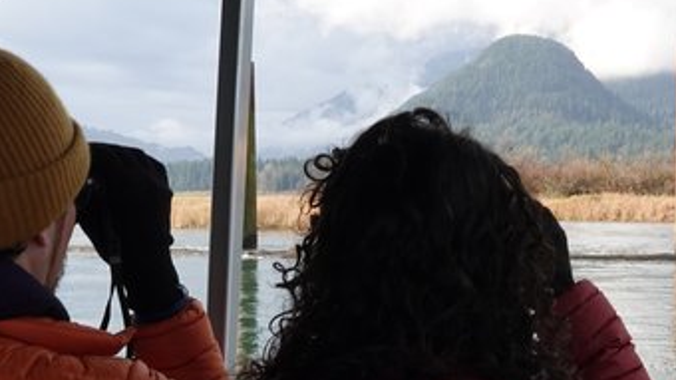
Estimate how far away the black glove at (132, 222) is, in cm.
174.0
